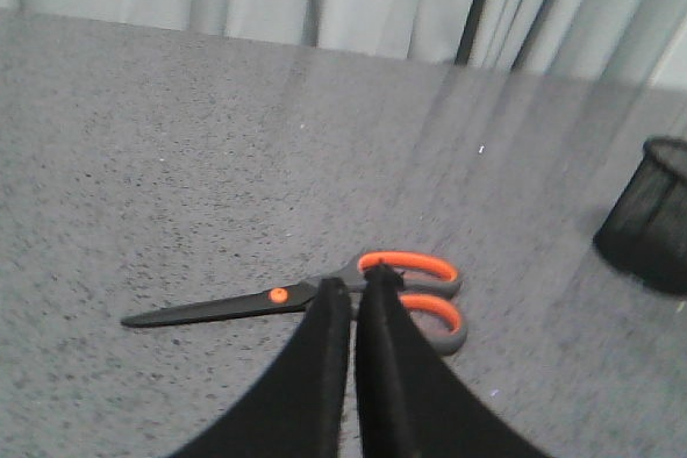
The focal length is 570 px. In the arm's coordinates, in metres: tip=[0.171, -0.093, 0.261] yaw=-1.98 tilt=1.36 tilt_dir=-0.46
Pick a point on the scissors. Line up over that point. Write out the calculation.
Scissors: at (280, 297)
Going straight down, the gripper lands: below the image
Gap right in the image: about -0.004 m
Gap up in the image: about 0.142 m
Image right, in the arm's axes = (cos(yaw), sin(yaw)) = (cos(-1.98), sin(-1.98)) = (-0.398, -0.917)
Image up, in the arm's axes = (-sin(yaw), cos(yaw)) = (0.917, -0.398)
Move = gap right * image right + gap up * image up = -0.004 * (-0.398, -0.917) + 0.142 * (0.917, -0.398) = (0.132, -0.053) m
New position = tip + move = (0.171, -0.093) + (0.132, -0.053) = (0.303, -0.146) m
Length of the move = sqrt(0.132^2 + (-0.053)^2) = 0.142 m
Lined up to begin with (within 0.02 m)? 0.142 >= 0.02, so no
